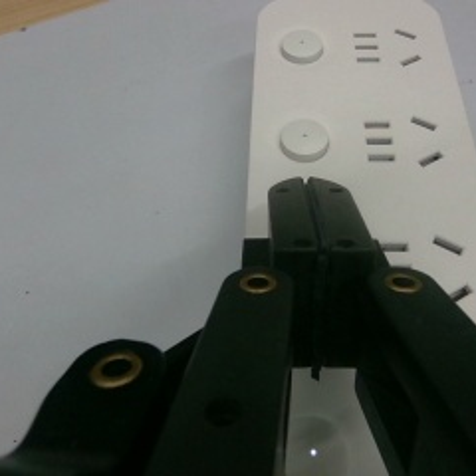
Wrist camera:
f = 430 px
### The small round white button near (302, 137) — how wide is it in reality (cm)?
1.5 cm.

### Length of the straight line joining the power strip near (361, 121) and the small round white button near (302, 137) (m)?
0.021 m.

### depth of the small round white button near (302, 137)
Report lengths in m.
0.134 m.

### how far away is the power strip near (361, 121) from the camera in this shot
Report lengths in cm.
13.9 cm.

